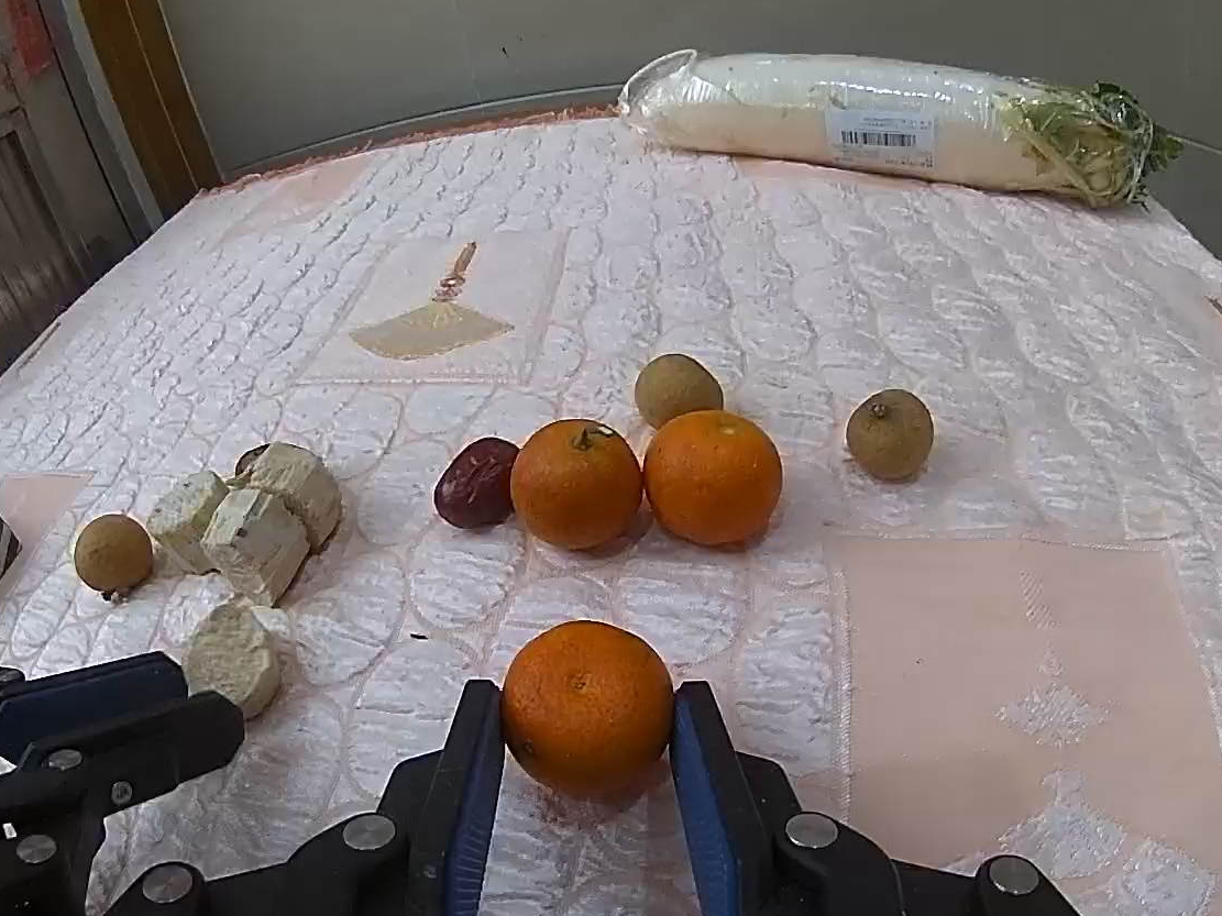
toward the plastic-wrapped white radish seen at 887,130, the camera-relative depth direction for the red date seen at 479,481: farther
Carrying the red date seen at 479,481 to the plastic-wrapped white radish seen at 887,130 means a horizontal move to the right in the frame.
The depth of the orange seen at 586,695 relative to the red date seen at 479,481, from the camera's perspective: closer.
For the plastic-wrapped white radish seen at 887,130 to get to the orange seen at 586,695, it must be dragged across the image to the left.
